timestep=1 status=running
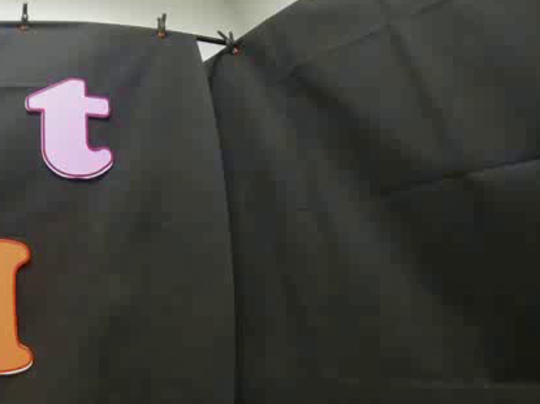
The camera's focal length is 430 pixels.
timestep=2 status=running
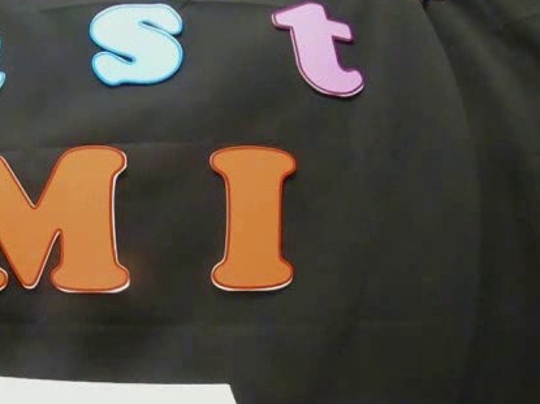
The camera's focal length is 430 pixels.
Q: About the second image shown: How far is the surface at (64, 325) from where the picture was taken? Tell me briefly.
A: The distance from the camera to the surface at (64, 325) is 68.5 centimeters.
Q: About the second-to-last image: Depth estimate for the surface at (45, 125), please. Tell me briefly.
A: From where the picture was taken, the surface at (45, 125) is about 79.7 centimeters away.
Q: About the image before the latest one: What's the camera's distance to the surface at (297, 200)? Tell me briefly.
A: The estimated depth of the surface at (297, 200) from the camera is 95.9 centimeters.
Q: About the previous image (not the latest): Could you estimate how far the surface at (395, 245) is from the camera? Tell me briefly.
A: The surface at (395, 245) is at a depth of 76.6 centimeters.
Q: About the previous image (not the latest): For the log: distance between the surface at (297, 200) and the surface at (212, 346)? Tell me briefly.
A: As the crow flies, the surface at (297, 200) to the surface at (212, 346) is 42.3 centimeters.
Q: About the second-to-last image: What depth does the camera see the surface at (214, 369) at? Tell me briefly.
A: The surface at (214, 369) has a depth from the camera of 87.8 centimeters.
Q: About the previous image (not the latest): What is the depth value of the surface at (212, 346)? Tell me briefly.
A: The surface at (212, 346) lies at roughly 88.8 centimeters from the camera.
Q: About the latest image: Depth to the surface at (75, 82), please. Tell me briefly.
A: The surface at (75, 82) appears at a camera distance of 73.4 centimeters.
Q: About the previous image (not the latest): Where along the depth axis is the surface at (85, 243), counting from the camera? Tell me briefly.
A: Seen from the camera, the surface at (85, 243) lies at a depth of 79.3 centimeters.
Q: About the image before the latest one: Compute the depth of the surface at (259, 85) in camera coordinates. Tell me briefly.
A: Relative to the camera, the surface at (259, 85) sits at a depth of 109.0 centimeters.
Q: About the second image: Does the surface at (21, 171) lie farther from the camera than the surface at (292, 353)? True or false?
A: False
